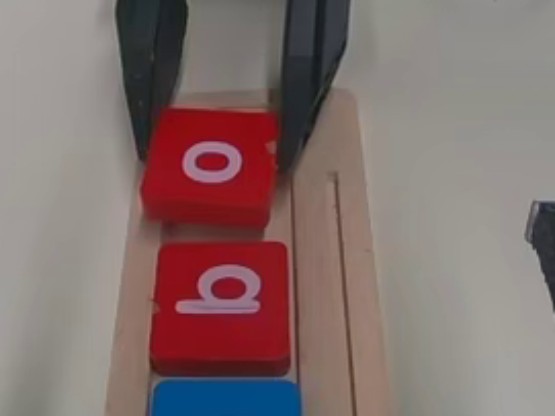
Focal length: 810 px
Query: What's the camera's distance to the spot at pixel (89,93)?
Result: 24.1 cm
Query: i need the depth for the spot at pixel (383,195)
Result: 21.6 cm
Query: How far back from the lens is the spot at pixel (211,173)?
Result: 19.6 cm
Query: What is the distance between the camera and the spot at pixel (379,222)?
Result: 21.1 cm
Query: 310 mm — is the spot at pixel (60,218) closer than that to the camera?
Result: yep
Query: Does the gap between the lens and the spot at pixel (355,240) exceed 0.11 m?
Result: yep
